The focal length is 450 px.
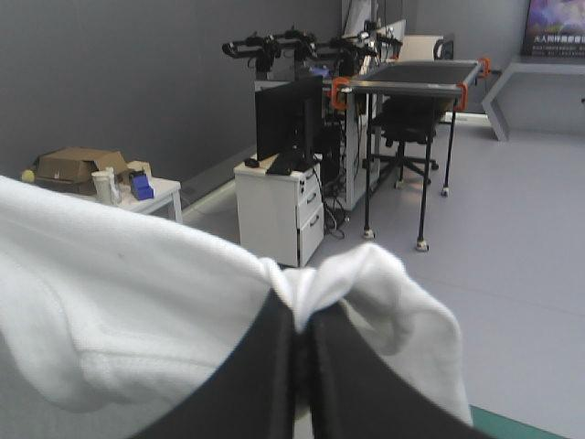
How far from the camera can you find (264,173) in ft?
7.57

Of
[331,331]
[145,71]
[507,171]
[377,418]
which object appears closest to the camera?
[377,418]

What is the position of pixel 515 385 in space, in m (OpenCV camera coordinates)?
(0.809, 0.674, 1.643)

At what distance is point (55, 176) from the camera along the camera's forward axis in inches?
72.72

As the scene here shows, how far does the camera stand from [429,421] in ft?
0.20

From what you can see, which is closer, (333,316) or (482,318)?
(333,316)

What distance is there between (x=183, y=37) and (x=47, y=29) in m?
0.91

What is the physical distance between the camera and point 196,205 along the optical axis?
3.07 m

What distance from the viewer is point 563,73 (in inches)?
129.90

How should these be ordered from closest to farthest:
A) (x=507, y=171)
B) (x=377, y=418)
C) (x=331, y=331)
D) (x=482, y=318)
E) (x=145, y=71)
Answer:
(x=377, y=418) < (x=331, y=331) < (x=482, y=318) < (x=145, y=71) < (x=507, y=171)

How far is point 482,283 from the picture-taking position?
217.5 centimetres

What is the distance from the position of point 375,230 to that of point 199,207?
117.8 cm

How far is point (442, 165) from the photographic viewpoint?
11.170 feet

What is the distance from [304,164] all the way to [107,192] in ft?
3.32

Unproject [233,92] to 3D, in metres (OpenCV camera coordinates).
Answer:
(-0.431, -0.786, 3.364)

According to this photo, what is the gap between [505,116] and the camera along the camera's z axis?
3578 millimetres

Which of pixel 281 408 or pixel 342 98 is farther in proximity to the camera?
pixel 342 98

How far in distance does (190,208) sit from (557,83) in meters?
2.81

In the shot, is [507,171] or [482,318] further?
[507,171]

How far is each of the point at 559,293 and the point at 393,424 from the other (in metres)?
2.40

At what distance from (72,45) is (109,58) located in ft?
0.71

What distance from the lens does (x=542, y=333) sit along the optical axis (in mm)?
1868

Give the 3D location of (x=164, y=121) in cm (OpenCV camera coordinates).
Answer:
(-77.7, -47.1, 276.5)
